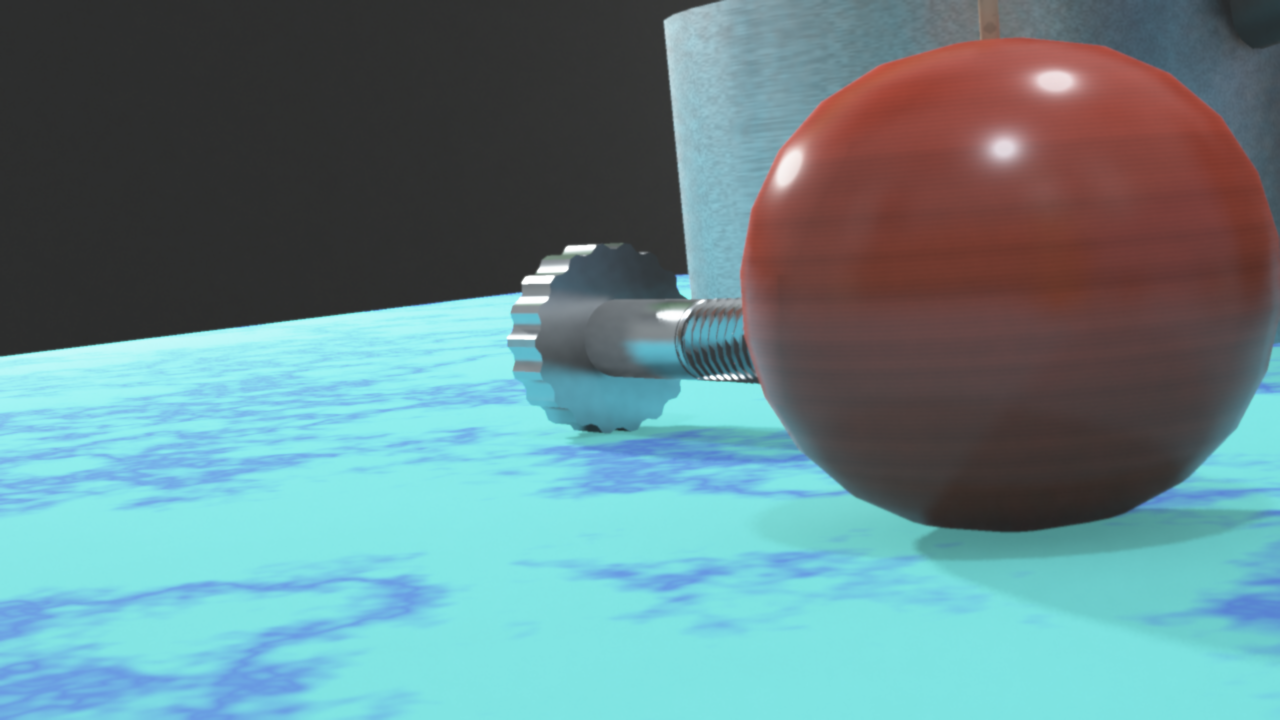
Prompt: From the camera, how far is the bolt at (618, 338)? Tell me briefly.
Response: Around 396 millimeters.

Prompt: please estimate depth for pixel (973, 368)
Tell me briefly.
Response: Approximately 232 millimeters.

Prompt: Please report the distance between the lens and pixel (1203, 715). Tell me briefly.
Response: Its depth is about 166 millimeters.

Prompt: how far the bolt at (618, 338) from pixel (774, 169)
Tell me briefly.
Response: Looks like 141 millimeters.

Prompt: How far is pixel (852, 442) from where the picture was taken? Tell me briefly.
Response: About 245 millimeters.

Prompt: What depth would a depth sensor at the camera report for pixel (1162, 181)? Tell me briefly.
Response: I'd estimate 233 millimeters.

